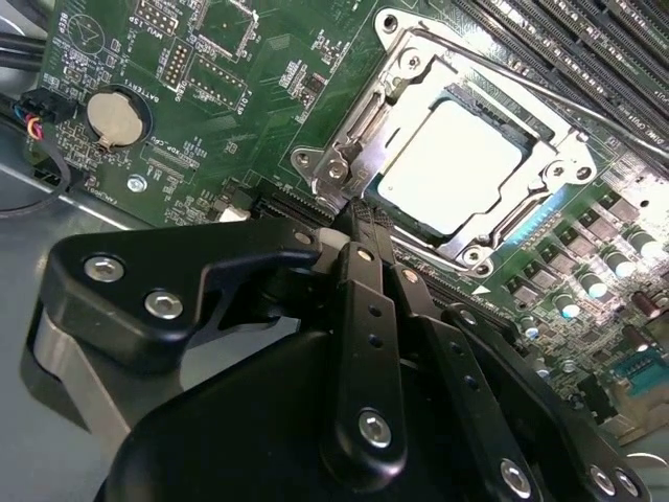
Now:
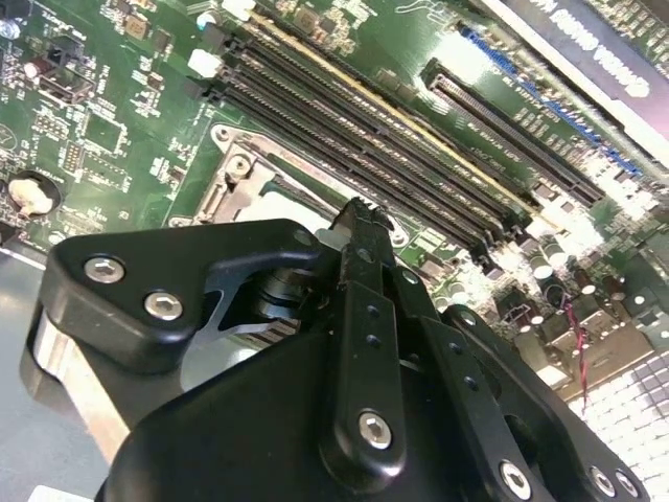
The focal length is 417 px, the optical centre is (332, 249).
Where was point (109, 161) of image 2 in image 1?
[226, 68]
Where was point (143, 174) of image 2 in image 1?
[269, 85]
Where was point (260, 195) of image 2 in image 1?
[431, 107]
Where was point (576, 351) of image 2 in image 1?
out of view
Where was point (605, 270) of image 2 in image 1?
out of view
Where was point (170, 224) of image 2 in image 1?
[292, 159]
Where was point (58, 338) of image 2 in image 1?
on the gripper
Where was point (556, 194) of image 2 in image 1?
out of view
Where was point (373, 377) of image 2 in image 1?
on the gripper
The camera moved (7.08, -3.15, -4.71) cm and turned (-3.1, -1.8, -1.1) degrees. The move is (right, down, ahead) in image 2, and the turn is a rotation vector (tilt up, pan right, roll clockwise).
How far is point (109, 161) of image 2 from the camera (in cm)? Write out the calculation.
In image 1: (226, 68)
Lens distortion: small
Corrected for the turn = (226, 68) rotated by (3.1, 1.8, 1.1) degrees = (241, 40)
Disparity in x = 241 − 109 = 132 px
Pixels from centre = 241 − 332 = -91 px
Depth = (focal length × move right − pixels from centre × move ahead) / disparity = (417 × 7.08 − (-91) × (-4.71)) / 132 = (2952.36 − 428.61) / 132 = 2523.75 / 132 = 19.1 cm
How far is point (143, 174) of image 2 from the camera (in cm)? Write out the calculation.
In image 1: (269, 85)
Lens distortion: small
Corrected for the turn = (269, 85) rotated by (3.1, 1.8, 1.1) degrees = (284, 58)
Disparity in x = 284 − 143 = 141 px
Pixels from centre = 284 − 332 = -48 px
Depth = (focal length × move right − pixels from centre × move ahead) / disparity = (417 × 7.08 − (-48) × (-4.71)) / 141 = (2952.36 − 226.08) / 141 = 2726.28 / 141 = 19.3 cm
